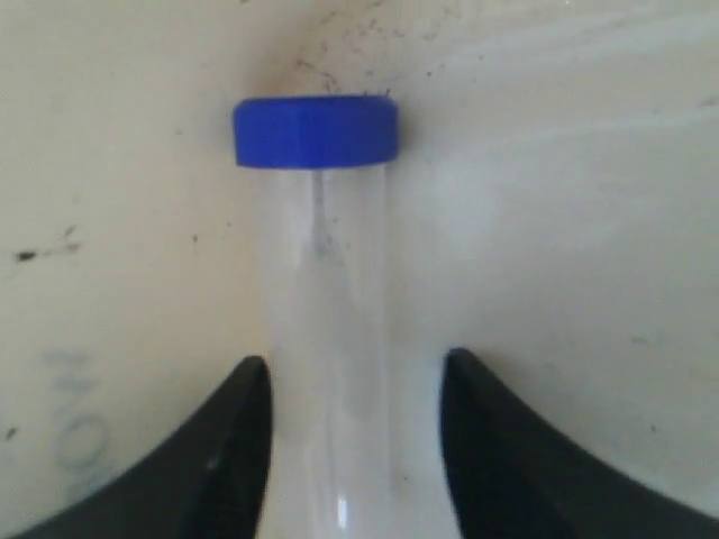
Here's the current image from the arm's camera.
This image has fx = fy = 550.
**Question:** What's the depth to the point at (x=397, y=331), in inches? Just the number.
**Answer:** 4.6

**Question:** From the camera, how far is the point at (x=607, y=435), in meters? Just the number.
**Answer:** 0.103

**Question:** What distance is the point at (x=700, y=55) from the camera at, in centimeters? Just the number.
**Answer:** 8.5

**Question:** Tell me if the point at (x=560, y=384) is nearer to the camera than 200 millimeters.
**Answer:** yes

